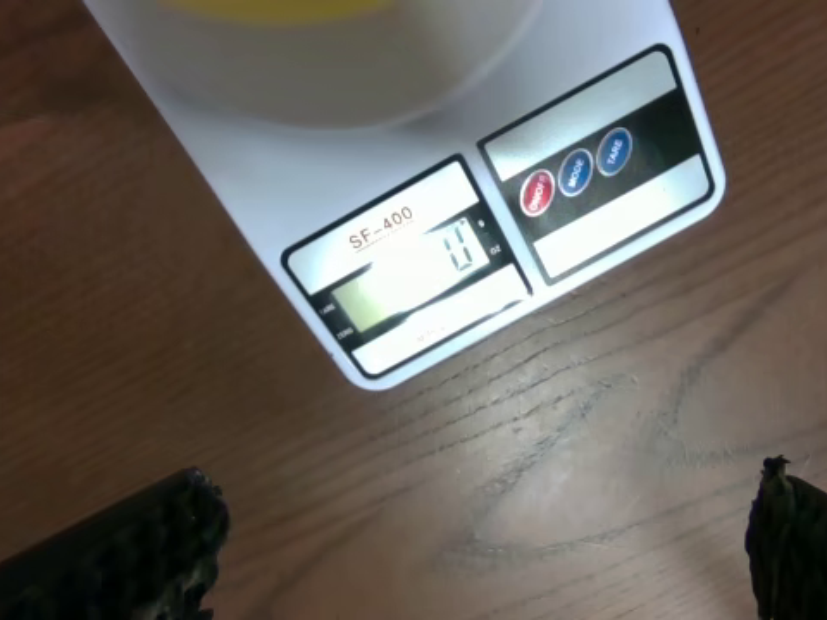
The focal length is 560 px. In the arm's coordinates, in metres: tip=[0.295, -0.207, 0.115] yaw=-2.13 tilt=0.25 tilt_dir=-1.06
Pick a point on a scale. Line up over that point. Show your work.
Scale: at (424, 224)
Where the gripper would land: (451, 334)
Gap right in the image ≈ -0.008 m
Gap up in the image ≈ 0.040 m
Image right, in the arm's axes = (cos(yaw), sin(yaw)) = (cos(-2.13), sin(-2.13)) = (-0.531, -0.848)
Image up, in the arm's axes = (-sin(yaw), cos(yaw)) = (0.848, -0.531)
Move = gap right * image right + gap up * image up = -0.008 * (-0.531, -0.848) + 0.040 * (0.848, -0.531) = (0.038, -0.014) m
New position = tip + move = (0.295, -0.207) + (0.038, -0.014) = (0.333, -0.221) m
Distance to move = sqrt(0.038^2 + (-0.014)^2) = 0.040 m
Already lined up (within 0.02 m)? 0.040 >= 0.02, so no
